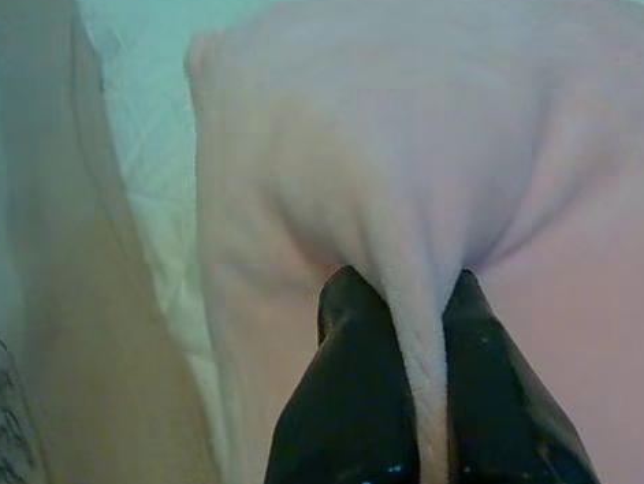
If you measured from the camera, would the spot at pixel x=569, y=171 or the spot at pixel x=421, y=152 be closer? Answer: spot at pixel x=421, y=152
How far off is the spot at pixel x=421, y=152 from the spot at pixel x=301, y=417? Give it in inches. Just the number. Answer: 2
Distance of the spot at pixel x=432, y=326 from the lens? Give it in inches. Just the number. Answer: 3
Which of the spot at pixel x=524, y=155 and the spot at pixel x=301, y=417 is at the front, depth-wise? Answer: spot at pixel x=301, y=417
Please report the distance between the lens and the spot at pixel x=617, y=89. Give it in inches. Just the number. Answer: 5
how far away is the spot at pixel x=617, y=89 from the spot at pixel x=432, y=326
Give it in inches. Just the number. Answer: 4
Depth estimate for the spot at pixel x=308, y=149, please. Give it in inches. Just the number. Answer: 4
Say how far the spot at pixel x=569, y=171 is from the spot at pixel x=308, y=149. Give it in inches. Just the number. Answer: 2
